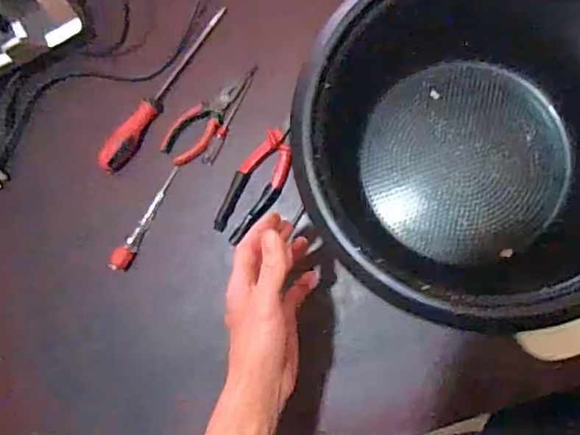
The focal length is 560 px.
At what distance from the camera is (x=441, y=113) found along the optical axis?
57.3cm

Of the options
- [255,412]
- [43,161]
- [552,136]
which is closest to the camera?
[255,412]

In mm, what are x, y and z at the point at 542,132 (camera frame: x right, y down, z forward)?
(250, -84, 550)

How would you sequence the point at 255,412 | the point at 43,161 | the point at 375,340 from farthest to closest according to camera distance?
the point at 43,161 > the point at 375,340 > the point at 255,412

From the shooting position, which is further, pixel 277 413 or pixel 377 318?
pixel 377 318

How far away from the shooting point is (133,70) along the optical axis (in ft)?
2.362

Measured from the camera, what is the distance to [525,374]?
636mm

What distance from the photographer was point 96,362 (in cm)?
77.2

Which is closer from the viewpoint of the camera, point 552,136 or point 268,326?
point 268,326

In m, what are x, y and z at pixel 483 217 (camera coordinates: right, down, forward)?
(0.193, 0.000, 0.558)

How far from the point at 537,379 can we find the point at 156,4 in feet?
2.127

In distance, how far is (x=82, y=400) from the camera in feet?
2.512

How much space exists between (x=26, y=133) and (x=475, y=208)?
56.4 centimetres

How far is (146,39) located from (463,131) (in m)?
0.415

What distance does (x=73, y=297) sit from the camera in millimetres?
758

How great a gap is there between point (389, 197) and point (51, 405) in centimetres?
53.4

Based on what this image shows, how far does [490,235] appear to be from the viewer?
1.818ft

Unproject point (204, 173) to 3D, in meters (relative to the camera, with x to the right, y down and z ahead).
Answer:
(-0.111, -0.057, 0.718)

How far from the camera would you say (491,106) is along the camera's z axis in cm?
56.3

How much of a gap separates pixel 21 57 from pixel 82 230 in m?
0.233

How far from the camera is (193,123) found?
27.41 inches

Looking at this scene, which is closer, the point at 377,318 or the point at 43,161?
the point at 377,318

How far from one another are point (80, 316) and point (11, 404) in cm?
13.7
